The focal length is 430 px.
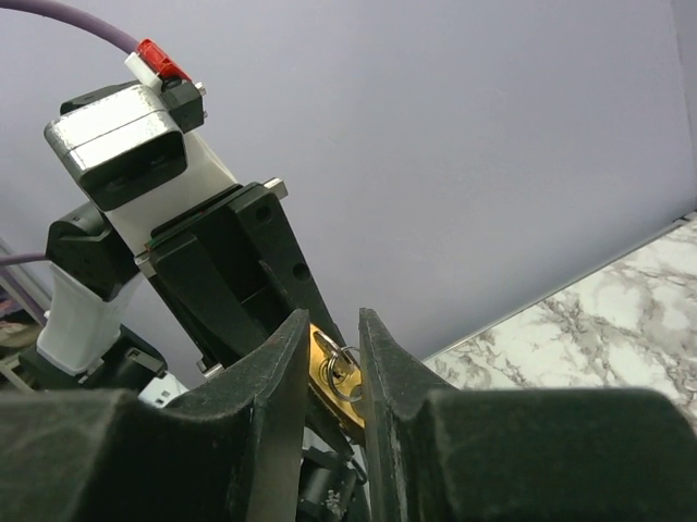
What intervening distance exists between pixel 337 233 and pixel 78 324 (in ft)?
1.251

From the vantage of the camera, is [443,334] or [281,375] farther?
[443,334]

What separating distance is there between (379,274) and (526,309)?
0.865ft

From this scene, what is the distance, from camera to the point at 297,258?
20.8 centimetres

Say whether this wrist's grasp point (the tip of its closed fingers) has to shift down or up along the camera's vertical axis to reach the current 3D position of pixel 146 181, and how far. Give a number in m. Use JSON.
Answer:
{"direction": "up", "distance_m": 0.054}

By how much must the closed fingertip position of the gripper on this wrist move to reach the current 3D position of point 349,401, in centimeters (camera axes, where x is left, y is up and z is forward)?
(-0.5, -4.1, 3.7)

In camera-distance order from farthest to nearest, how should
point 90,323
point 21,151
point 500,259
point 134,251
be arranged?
point 500,259 → point 21,151 → point 90,323 → point 134,251

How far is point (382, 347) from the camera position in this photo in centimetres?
10.4

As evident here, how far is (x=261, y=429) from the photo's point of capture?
0.070 meters

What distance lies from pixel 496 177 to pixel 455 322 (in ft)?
0.873

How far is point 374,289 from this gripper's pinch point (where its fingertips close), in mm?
578

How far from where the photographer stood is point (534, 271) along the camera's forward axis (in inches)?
30.50

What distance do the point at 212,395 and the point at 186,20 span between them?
0.589 meters

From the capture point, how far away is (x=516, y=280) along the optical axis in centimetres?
77.4

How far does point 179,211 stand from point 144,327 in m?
0.579

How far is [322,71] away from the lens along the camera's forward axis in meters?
0.584

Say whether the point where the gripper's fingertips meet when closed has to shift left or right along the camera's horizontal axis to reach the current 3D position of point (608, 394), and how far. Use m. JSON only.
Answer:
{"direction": "right", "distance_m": 0.027}

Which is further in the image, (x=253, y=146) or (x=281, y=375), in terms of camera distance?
(x=253, y=146)

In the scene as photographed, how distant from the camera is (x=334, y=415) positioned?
0.197 meters

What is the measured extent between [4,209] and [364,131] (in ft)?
1.661

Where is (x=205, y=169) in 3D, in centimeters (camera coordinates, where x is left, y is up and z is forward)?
(6.8, 4.4, 19.8)

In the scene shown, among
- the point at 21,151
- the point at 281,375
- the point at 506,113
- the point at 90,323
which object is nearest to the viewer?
the point at 281,375

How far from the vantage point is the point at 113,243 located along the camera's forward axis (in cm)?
28.6

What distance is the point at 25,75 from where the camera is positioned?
20.56 inches

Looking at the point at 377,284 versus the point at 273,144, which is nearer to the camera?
the point at 273,144

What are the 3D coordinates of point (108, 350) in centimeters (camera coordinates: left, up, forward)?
(26.3, -9.5, 45.9)

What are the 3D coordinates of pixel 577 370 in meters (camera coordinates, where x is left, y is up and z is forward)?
(-0.314, -0.149, 0.588)
